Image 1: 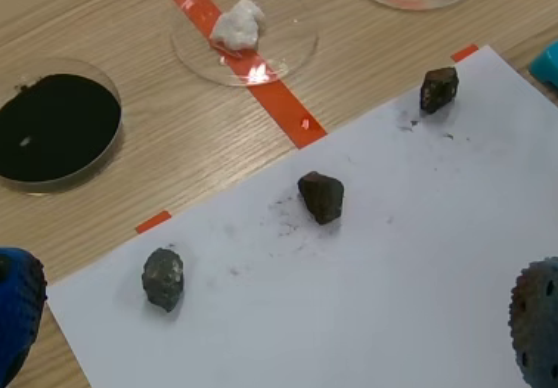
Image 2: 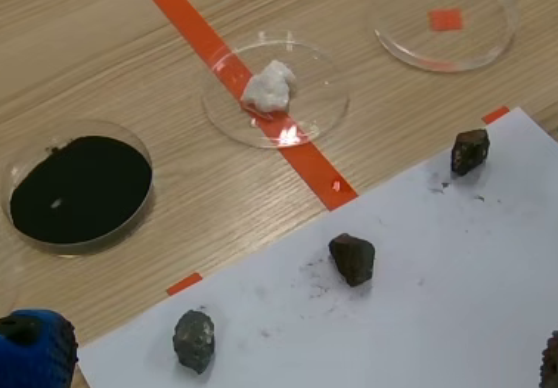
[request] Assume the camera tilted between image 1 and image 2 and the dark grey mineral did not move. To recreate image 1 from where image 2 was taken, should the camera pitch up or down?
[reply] down
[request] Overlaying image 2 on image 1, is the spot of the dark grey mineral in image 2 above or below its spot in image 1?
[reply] below
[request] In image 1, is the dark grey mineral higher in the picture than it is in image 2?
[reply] yes
